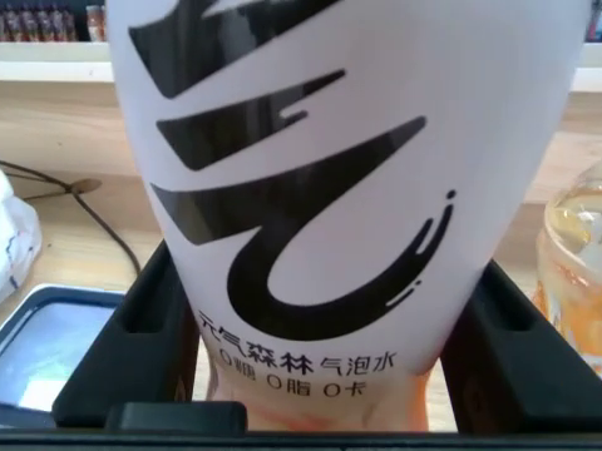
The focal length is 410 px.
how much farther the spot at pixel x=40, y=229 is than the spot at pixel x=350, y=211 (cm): 41.2
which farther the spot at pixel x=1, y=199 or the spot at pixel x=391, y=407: spot at pixel x=1, y=199
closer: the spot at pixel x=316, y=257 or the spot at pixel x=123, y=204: spot at pixel x=316, y=257
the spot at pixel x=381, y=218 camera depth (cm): 6.0
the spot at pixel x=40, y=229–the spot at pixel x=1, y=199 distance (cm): 10.5
